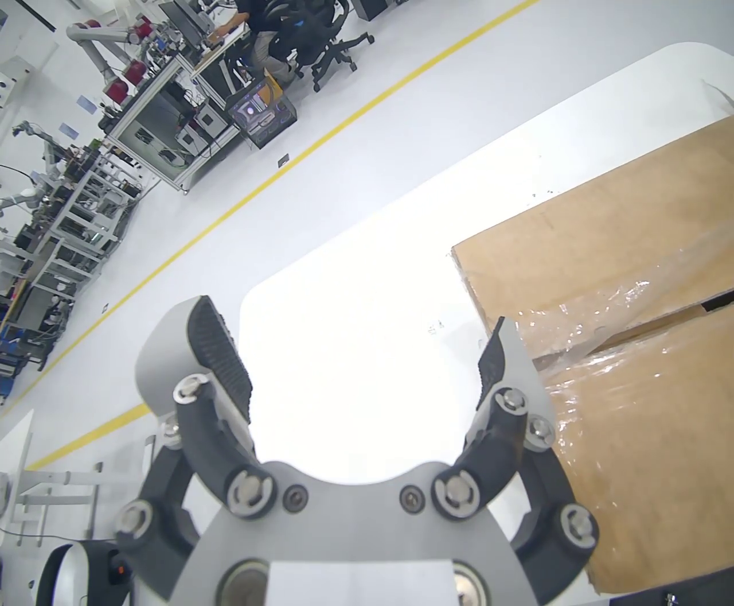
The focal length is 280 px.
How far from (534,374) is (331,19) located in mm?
3211

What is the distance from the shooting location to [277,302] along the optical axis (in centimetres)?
59.5

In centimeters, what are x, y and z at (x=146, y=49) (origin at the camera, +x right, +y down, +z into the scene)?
(-226.7, -275.4, 264.3)

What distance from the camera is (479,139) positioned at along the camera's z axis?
1.324m

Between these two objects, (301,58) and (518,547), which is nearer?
(518,547)

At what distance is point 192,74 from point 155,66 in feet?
3.184

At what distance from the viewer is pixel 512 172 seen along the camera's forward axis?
43.0 cm

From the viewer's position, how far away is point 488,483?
0.208 ft

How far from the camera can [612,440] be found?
141 mm

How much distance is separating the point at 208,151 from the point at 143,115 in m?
0.693

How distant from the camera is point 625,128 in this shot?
361mm

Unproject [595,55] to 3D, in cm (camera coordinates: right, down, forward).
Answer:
(115.9, -122.2, 117.4)

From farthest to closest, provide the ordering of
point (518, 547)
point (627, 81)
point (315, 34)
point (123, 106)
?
point (123, 106), point (315, 34), point (627, 81), point (518, 547)

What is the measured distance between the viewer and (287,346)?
0.526 m

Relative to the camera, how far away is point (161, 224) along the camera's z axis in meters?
3.225

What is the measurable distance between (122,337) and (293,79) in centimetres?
319.6

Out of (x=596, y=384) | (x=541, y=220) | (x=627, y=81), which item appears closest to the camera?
(x=596, y=384)

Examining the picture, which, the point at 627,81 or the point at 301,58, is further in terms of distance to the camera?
the point at 301,58

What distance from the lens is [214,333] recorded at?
0.100m

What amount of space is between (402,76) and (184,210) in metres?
2.578

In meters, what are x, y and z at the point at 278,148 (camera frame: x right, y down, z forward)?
(-0.701, -1.409, 2.405)

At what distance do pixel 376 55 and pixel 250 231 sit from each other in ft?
6.120
